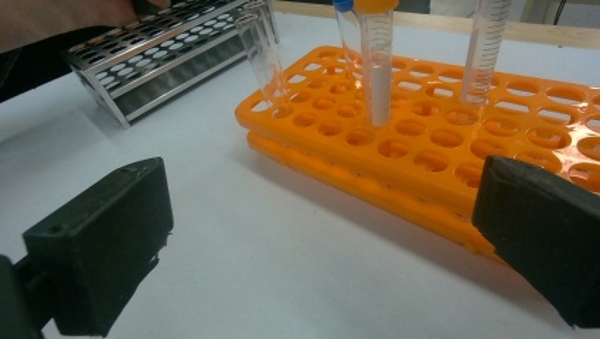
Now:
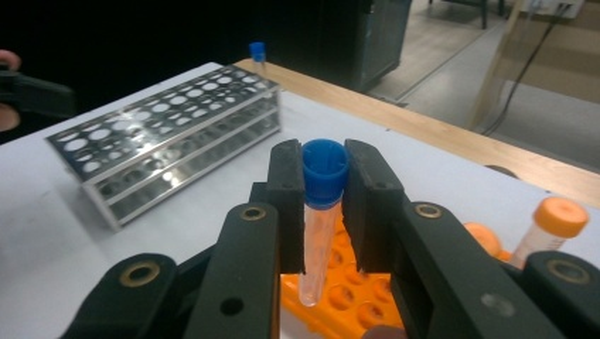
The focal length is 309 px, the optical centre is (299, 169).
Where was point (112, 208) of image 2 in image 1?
[116, 103]
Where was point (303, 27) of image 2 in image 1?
out of view
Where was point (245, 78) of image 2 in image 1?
out of view
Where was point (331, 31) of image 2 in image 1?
out of view
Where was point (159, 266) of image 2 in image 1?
on the gripper
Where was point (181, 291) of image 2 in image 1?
on the gripper
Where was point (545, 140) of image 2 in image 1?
out of view
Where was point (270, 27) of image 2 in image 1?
out of view
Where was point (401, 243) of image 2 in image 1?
on the gripper
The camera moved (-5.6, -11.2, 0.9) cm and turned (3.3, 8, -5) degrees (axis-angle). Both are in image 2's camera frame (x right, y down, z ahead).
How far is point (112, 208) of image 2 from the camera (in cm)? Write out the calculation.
Same point in image 1: (116, 103)
Lens distortion: small
Without the rotation = (116, 103) rotated by (-3.3, -8, 5) degrees = (62, 97)
Shift in y = 97 - 208 = -111 px
Pixels from centre = 97 - 169 = -72 px
Depth = (focal length * move down - pixels from centre * move ahead) / shift = (309 * (-11.2) - (-72) * 0.9) / (-111) = (-3460.8 - (-64.8)) / (-111) = -3396 / (-111) = 30.6 cm
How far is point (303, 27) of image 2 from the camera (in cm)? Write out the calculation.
Same point in image 1: out of view, so can't triangulate
Depth by eye ~ 144.1 cm
